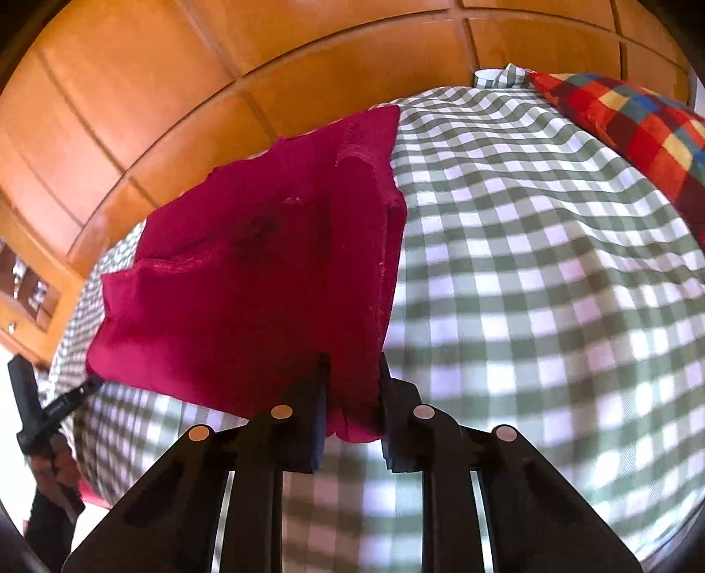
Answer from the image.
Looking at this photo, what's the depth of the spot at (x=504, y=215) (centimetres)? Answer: 16.5 centimetres
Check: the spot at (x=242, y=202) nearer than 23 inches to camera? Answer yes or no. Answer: Yes
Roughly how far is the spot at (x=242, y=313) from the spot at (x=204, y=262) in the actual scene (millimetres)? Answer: 77 millimetres
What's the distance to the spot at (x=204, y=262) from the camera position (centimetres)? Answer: 21.7 centimetres
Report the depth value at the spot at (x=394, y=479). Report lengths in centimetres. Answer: 10.4 centimetres
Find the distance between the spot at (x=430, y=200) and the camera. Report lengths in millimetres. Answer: 198 millimetres
